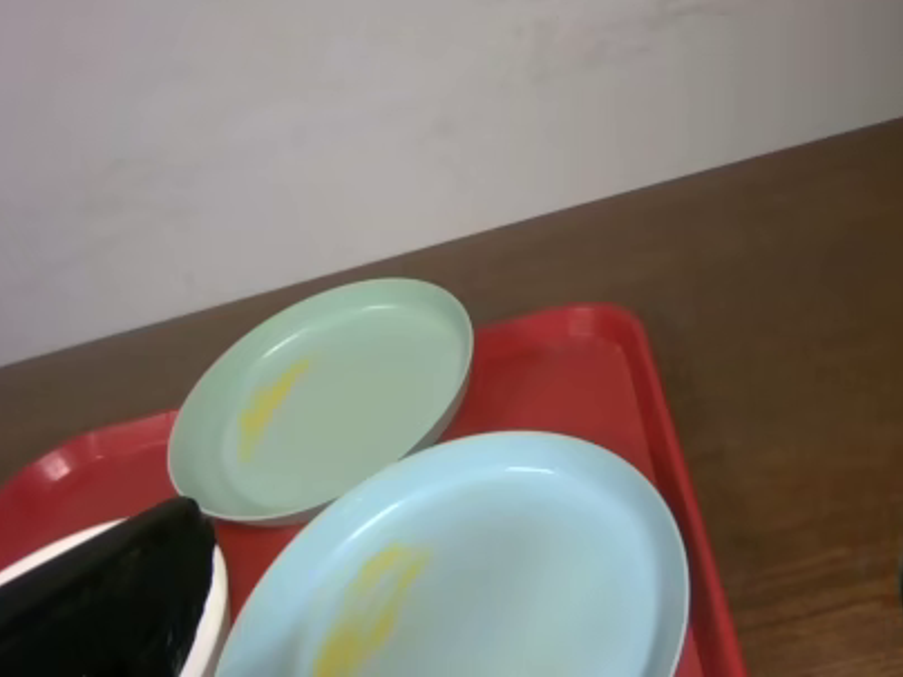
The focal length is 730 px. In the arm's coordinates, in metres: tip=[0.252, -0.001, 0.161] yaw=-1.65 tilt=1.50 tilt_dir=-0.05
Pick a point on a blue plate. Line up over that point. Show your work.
Blue plate: pixel (481, 566)
Spot straight below the gripper: below the picture
Error right in the picture ≈ -0.082 m
Error up in the picture ≈ 0.146 m
Picture right, in the arm's axes = (cos(yaw), sin(yaw)) = (cos(-1.65), sin(-1.65)) = (-0.079, -0.997)
Picture up, in the arm's axes = (-sin(yaw), cos(yaw)) = (0.997, -0.079)
Move = error right * picture right + error up * picture up = -0.082 * (-0.079, -0.997) + 0.146 * (0.997, -0.079) = (0.152, 0.070) m
New position = tip + move = (0.252, -0.001) + (0.152, 0.070) = (0.404, 0.069) m
Distance to move = sqrt(0.152^2 + 0.070^2) = 0.167 m
Already lined up (within 0.02 m)? 0.167 >= 0.02, so no
